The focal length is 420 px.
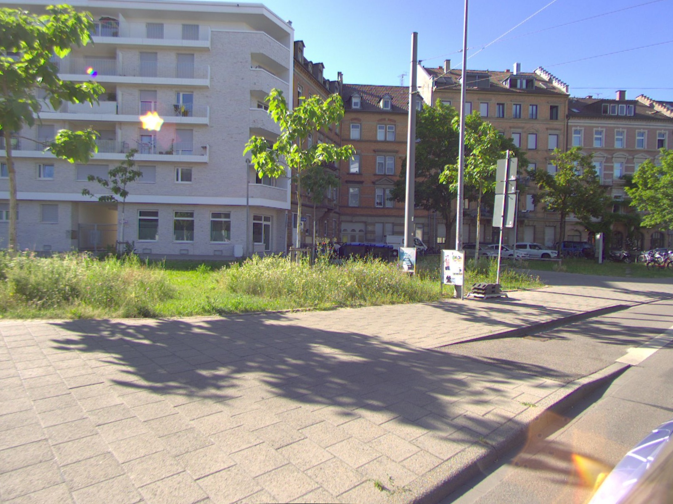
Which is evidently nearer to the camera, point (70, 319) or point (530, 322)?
point (70, 319)

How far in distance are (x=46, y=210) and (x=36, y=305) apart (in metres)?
29.5

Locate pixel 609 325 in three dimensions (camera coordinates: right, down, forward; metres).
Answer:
(5.52, 1.44, 8.93)

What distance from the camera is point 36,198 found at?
29.5 metres

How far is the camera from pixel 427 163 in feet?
99.3

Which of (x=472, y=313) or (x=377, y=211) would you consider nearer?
(x=472, y=313)

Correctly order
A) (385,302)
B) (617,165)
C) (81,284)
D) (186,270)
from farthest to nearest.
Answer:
1. (617,165)
2. (186,270)
3. (385,302)
4. (81,284)

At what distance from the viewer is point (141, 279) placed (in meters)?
8.93

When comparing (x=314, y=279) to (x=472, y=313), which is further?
(x=314, y=279)

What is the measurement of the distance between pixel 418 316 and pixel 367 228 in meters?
39.8

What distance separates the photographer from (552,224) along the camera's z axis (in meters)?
50.6

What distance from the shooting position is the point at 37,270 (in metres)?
7.80

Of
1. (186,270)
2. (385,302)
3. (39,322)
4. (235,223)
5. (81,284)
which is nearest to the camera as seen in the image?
(39,322)

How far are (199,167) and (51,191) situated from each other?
1109 centimetres

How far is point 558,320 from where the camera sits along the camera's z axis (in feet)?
29.8

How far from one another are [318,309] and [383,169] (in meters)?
41.6

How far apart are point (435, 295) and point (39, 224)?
31.8 metres

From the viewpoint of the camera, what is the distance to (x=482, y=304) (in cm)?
1019

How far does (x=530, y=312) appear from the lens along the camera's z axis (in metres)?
9.49

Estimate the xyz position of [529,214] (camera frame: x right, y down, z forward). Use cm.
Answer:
(2188, -414, 4937)

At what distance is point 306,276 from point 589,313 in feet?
21.8

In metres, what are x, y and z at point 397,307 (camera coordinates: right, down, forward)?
(1.28, 1.13, 8.99)

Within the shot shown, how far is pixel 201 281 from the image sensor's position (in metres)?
12.0
